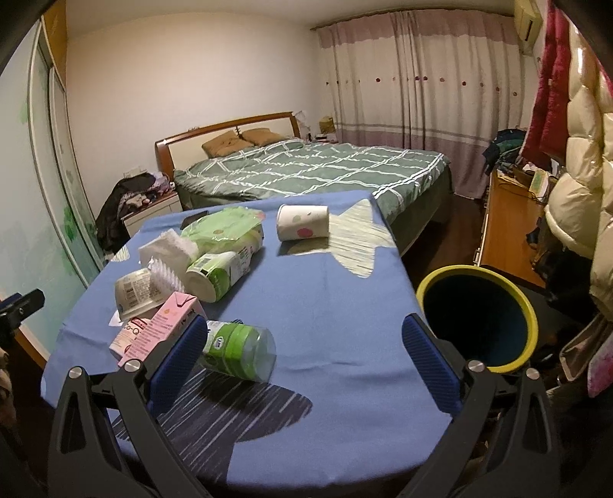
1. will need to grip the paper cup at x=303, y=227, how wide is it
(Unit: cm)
roughly 6.0 cm
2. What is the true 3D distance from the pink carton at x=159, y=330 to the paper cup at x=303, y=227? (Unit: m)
roughly 0.267 m
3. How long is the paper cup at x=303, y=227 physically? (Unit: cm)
roughly 8.7 cm
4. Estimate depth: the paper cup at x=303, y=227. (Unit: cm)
roughly 38.8 cm
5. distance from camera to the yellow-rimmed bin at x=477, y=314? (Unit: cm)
roughly 36.9 cm
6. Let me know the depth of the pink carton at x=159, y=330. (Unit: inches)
roughly 8.1 in
